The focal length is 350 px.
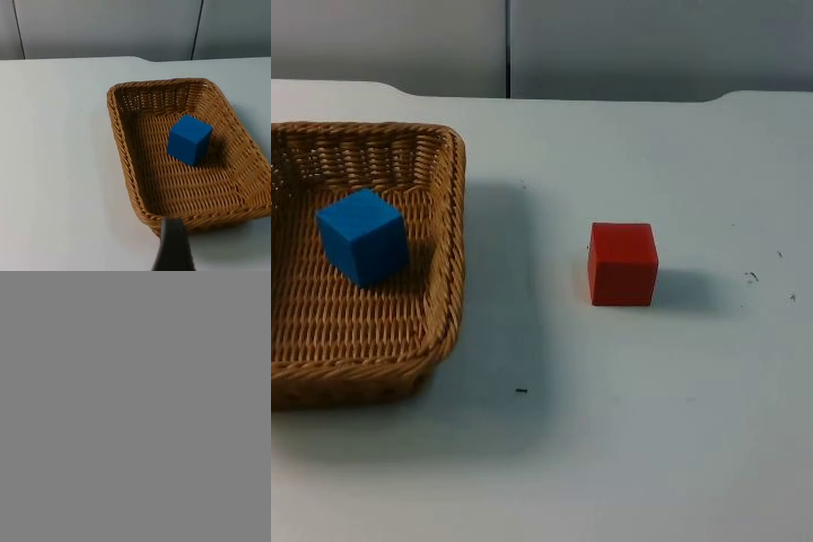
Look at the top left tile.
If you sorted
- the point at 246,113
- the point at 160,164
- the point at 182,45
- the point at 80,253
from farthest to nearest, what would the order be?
the point at 182,45 > the point at 246,113 > the point at 160,164 > the point at 80,253

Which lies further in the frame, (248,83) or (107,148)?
(248,83)

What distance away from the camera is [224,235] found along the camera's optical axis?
18.49 inches

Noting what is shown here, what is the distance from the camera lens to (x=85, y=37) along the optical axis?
2.655ft

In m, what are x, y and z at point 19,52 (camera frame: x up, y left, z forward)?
(0.196, 0.274, 0.821)

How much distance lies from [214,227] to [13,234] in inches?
10.44

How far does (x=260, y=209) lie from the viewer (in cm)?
42.4

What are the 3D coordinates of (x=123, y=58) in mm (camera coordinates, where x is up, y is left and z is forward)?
(178, 28, 802)

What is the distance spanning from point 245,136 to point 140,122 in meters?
0.19

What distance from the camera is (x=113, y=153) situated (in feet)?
1.88

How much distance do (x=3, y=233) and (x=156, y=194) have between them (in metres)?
0.21

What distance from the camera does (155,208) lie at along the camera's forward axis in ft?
1.59

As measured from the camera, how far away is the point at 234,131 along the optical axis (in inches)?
21.25

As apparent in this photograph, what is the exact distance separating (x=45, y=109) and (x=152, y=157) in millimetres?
235

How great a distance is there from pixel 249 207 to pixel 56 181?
27.8 centimetres

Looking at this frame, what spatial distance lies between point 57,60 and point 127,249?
492mm

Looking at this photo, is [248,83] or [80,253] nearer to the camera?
[80,253]

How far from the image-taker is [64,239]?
455 mm

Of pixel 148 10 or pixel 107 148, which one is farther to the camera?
pixel 148 10

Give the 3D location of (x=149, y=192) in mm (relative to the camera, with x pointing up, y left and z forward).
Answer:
(-84, -20, 503)

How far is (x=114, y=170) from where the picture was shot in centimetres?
54.5

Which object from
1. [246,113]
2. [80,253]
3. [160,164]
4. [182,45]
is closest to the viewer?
[80,253]

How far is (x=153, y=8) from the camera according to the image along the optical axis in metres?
0.78
